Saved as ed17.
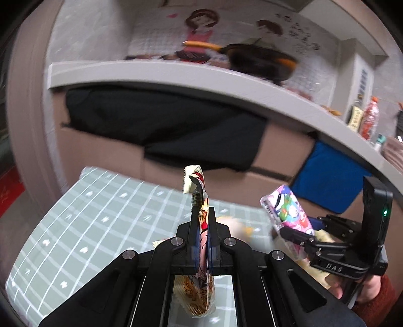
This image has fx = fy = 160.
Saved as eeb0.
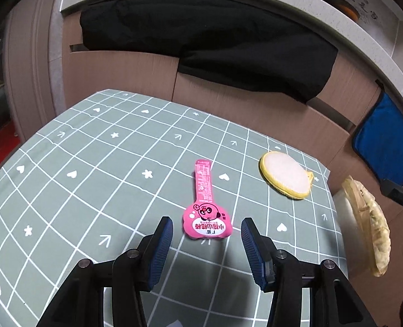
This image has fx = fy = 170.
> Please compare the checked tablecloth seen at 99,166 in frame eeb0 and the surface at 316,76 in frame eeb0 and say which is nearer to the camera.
The checked tablecloth seen at 99,166 in frame eeb0
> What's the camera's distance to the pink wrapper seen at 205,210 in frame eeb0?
About 17.1 cm
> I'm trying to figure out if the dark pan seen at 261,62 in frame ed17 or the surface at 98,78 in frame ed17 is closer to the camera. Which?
The surface at 98,78 in frame ed17
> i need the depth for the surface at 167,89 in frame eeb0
About 38.0 cm
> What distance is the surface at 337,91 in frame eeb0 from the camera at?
About 25.4 cm
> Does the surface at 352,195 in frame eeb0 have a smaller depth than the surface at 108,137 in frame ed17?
Yes
